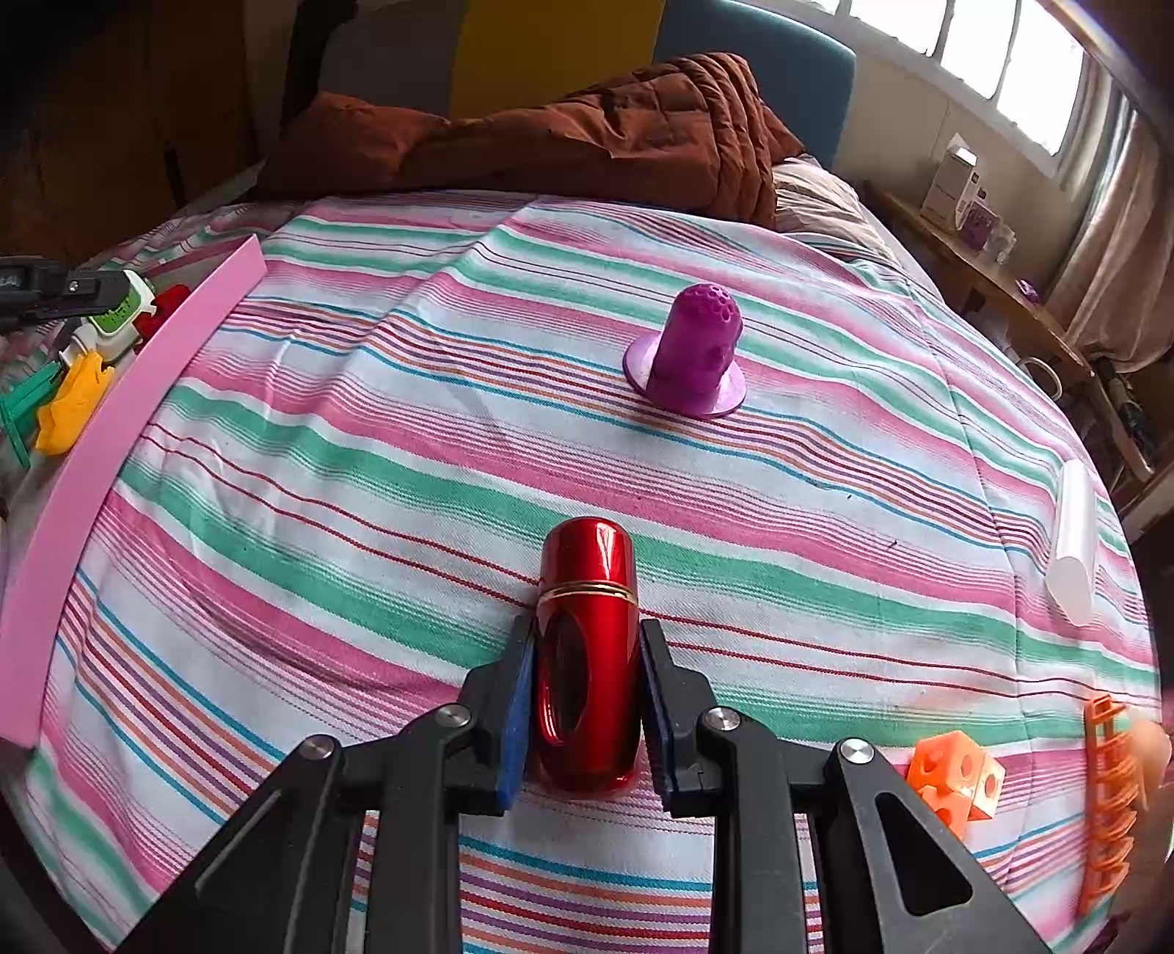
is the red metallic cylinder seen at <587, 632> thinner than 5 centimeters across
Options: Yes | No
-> Yes
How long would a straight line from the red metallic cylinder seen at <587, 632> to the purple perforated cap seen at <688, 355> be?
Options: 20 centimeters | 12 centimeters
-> 12 centimeters
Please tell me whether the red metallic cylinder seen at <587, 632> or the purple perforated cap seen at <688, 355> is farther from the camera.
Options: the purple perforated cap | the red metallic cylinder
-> the purple perforated cap
